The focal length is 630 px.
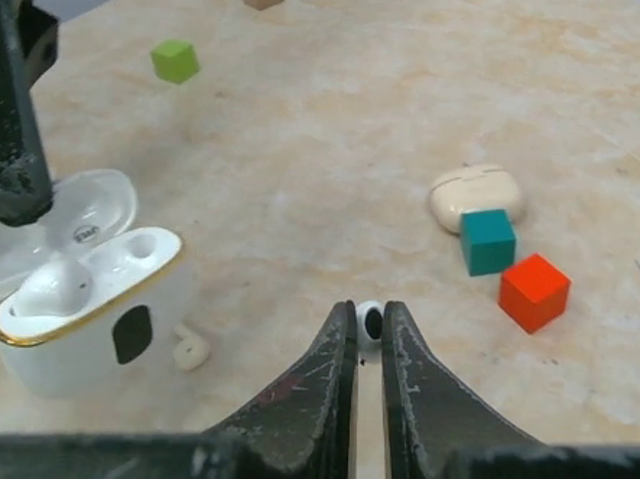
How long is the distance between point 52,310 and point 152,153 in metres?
0.32

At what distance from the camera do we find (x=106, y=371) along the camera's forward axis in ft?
0.57

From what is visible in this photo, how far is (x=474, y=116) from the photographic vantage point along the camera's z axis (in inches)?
17.79

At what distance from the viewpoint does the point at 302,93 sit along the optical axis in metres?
0.50

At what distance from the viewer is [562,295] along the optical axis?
300 millimetres

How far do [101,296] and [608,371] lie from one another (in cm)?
23.2

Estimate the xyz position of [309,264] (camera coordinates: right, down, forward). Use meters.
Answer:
(-0.005, 0.014, 0.363)

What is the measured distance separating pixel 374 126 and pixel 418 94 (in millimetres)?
53

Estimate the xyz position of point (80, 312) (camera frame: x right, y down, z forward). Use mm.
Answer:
(-58, 18, 161)

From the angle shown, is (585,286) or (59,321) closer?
(59,321)

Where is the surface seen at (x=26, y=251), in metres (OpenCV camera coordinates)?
(-0.074, 0.003, 0.169)

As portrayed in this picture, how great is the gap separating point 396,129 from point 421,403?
382 mm

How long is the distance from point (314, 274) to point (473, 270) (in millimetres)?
89

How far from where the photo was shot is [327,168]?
1.399ft

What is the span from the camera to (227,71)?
54.1 centimetres

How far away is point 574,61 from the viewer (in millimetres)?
493

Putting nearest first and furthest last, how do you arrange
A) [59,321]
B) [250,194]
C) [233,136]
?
[59,321] < [250,194] < [233,136]

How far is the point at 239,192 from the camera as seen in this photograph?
16.49 inches

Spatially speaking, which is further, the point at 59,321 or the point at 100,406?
the point at 100,406

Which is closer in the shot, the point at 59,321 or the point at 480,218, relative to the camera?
the point at 59,321

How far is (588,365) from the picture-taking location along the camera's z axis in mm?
289

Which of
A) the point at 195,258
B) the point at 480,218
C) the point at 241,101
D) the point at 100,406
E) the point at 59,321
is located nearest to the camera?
the point at 59,321

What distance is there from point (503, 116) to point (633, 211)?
12.7 cm
